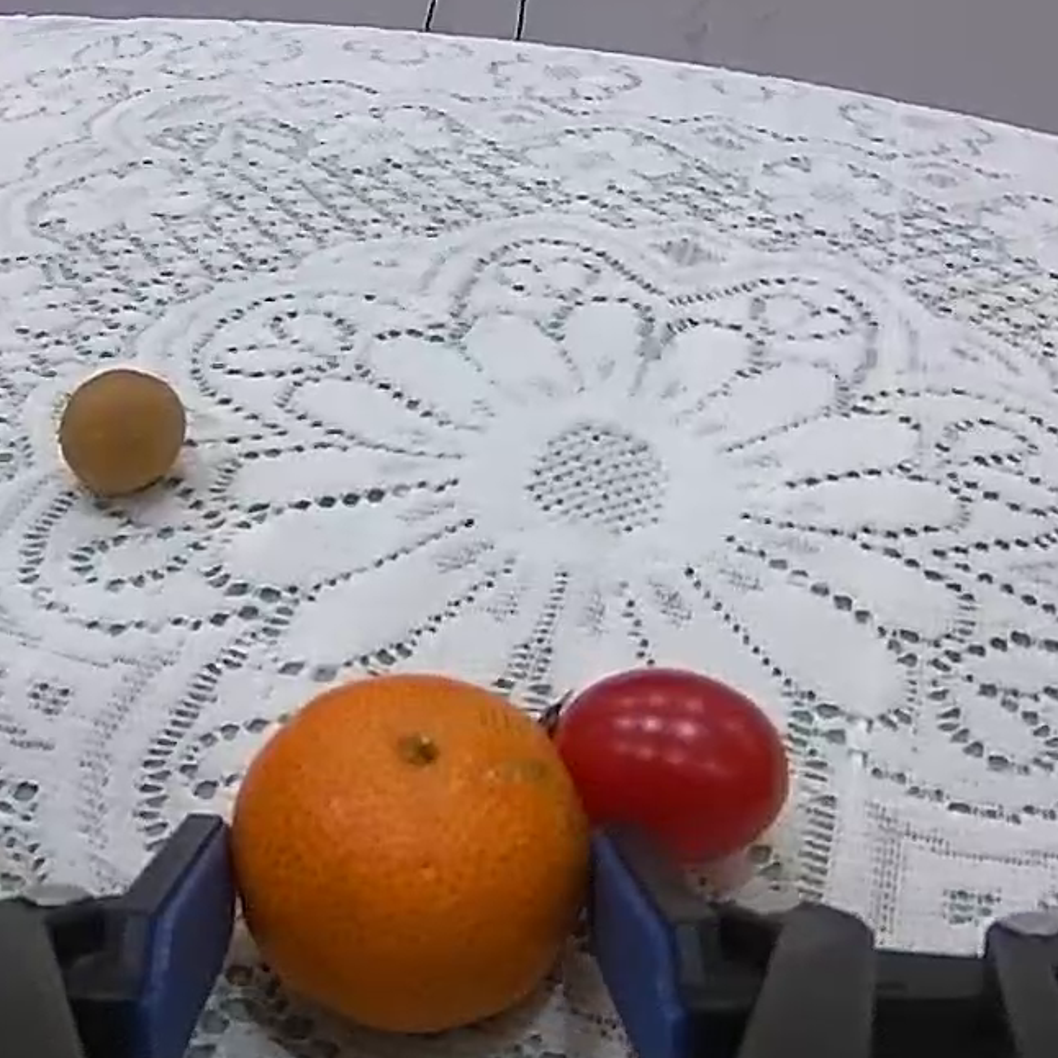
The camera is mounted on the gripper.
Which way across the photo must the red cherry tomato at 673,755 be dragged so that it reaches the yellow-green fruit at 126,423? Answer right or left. Left
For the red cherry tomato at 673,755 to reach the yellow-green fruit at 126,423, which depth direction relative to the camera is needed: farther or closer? Farther
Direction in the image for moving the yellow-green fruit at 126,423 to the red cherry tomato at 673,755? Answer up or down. Down
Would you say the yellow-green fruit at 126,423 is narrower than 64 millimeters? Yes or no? Yes
